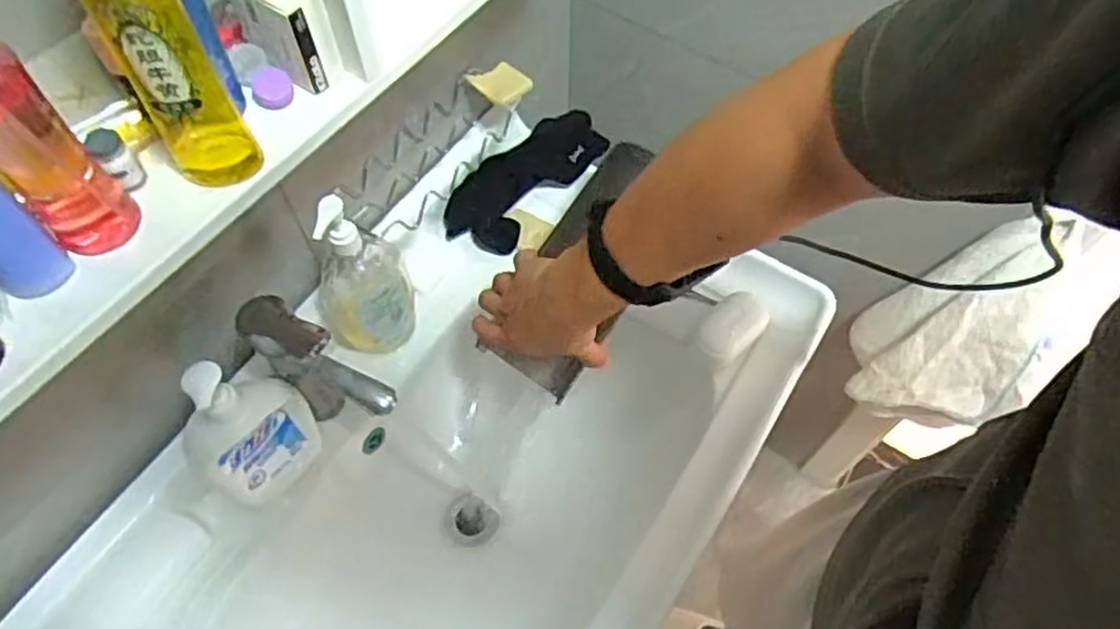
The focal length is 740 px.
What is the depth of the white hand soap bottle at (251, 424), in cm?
68.4
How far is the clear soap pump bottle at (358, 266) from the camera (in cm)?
73.1
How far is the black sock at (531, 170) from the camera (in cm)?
88.3
